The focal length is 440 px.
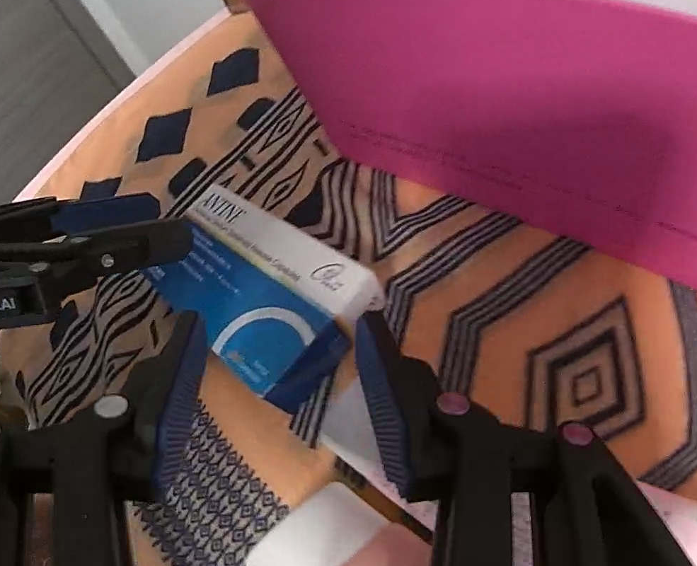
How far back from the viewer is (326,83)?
0.174 meters

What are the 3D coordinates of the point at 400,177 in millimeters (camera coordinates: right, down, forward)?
(26, -51, 209)

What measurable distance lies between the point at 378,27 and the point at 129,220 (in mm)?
162

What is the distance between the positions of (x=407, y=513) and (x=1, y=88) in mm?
1417

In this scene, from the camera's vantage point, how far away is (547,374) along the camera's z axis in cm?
14.1

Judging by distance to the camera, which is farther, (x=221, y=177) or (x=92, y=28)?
(x=92, y=28)

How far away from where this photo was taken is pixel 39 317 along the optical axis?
4.52 inches

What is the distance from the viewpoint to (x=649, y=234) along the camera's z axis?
0.127 meters

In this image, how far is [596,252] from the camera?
15.5 centimetres

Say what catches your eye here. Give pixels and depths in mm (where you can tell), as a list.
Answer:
- pale pink card (693, 534)
- open magenta box (544, 124): 119 mm

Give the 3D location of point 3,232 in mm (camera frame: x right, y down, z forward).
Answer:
(-169, -19, 165)

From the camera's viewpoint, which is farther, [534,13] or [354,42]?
[354,42]

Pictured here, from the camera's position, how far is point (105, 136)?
35.2 cm

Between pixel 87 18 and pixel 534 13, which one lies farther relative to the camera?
pixel 87 18

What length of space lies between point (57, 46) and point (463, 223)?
1375mm

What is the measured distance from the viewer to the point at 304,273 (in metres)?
0.165

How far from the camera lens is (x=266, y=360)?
0.150 meters

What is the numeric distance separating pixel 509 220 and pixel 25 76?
1384mm
